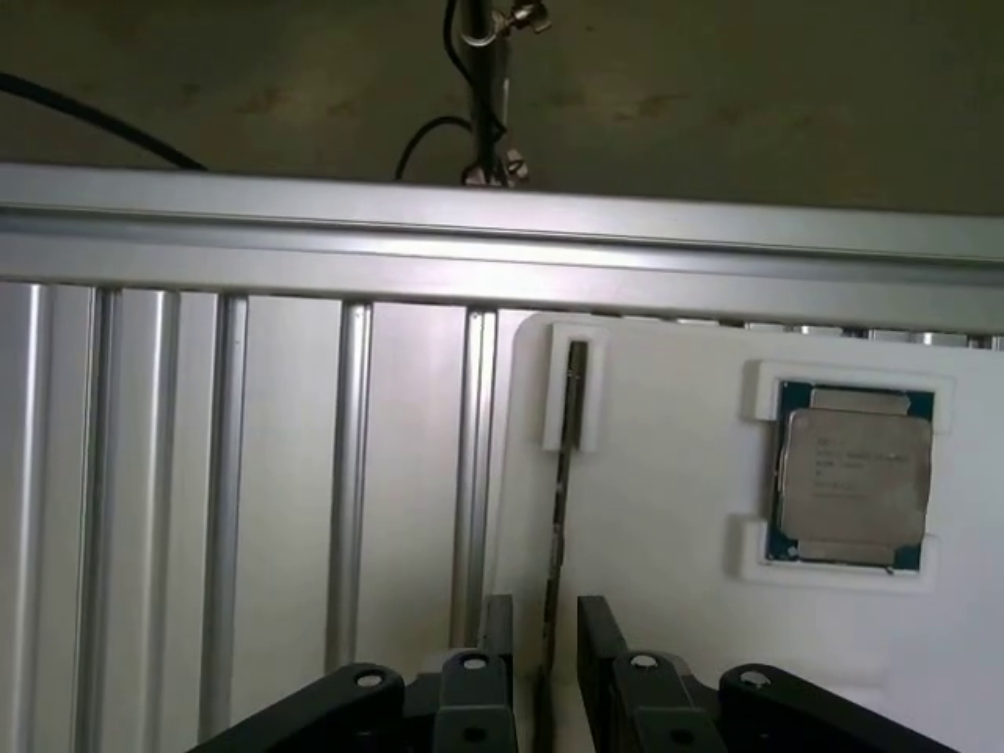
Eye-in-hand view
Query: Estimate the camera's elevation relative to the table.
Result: Around 19.6 cm
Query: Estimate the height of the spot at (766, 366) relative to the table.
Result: Around 1.6 cm
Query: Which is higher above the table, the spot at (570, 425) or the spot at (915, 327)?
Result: The spot at (570, 425)
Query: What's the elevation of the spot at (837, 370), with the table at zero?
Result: Around 1.6 cm
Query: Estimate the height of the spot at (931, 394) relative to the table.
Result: Around 1.9 cm
